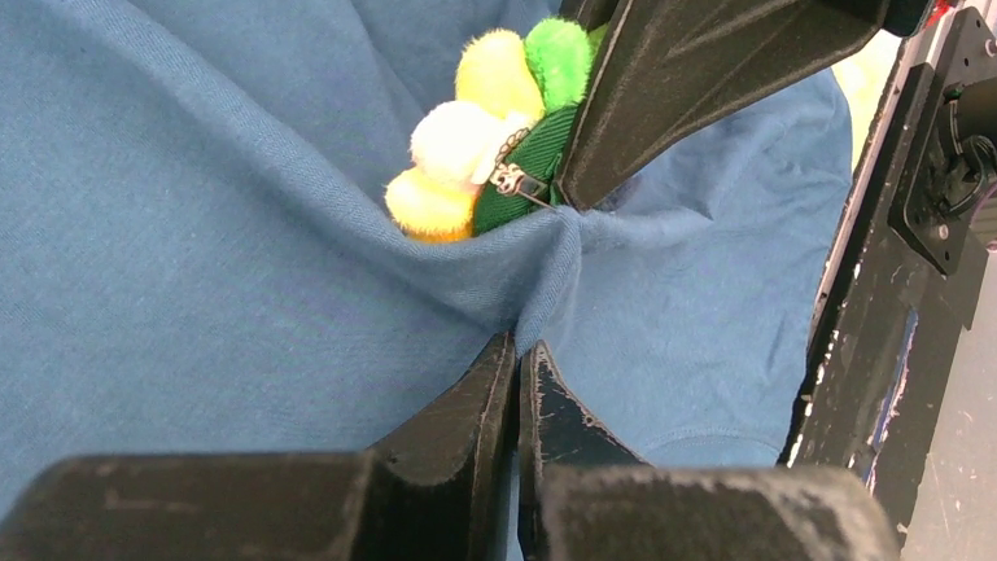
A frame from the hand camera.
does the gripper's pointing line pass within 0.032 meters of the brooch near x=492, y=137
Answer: no
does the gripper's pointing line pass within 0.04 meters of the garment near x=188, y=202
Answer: no
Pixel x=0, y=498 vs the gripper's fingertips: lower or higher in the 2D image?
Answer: lower
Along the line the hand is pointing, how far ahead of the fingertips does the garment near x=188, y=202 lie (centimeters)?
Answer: 3.5 centimeters
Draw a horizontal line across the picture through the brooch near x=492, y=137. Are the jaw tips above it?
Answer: no
